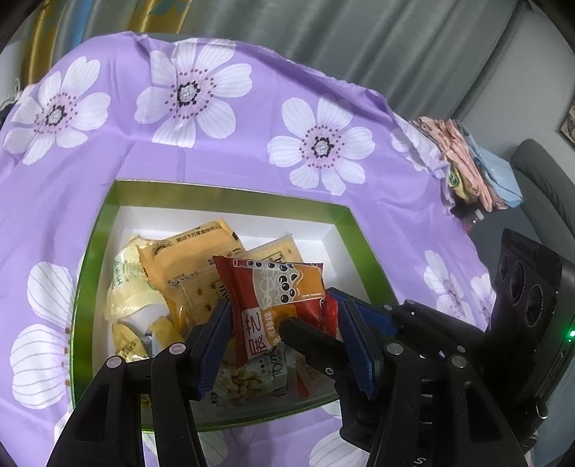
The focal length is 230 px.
Prompt: Is the surface at [328, 429] more than 0.3 meters from where the picture was taken? (yes/no)
Response: no

Prompt: How far are the surface at [284, 358] and the surface at [435, 202] from each other? Round it.
Response: It comes to 0.68 meters.

Prompt: What's the z-distance of the surface at [301, 310] from the camera? Round it.
Response: The depth is 0.13 meters.

Prompt: Camera distance of the surface at [165, 73]? Round it.
Response: It's about 0.28 meters away.

Prompt: I want to know how far the surface at [284, 358] is from the camera. Round it.
Response: Depth: 0.15 meters.

Prompt: how far the surface at [301, 310] from the surface at [167, 163]
Round it.
Response: Somewhere around 0.30 meters.

